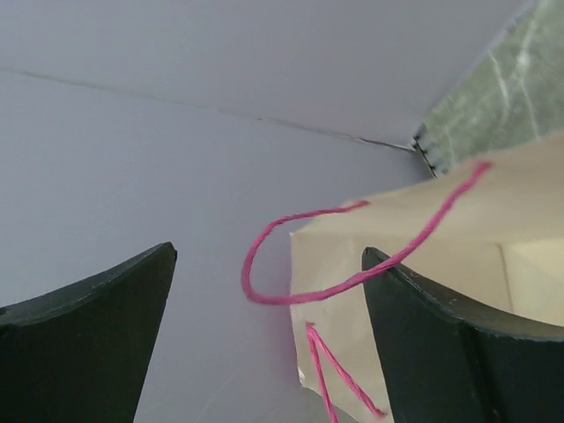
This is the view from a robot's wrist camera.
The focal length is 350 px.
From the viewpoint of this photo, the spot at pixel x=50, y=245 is 236 mm away.
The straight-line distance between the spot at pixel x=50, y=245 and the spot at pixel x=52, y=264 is 15 mm.
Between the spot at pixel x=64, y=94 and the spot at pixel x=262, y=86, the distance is 193 mm.
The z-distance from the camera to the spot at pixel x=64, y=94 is 311 mm.
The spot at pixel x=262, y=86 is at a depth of 383 mm.
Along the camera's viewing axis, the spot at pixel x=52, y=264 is 229 mm out.
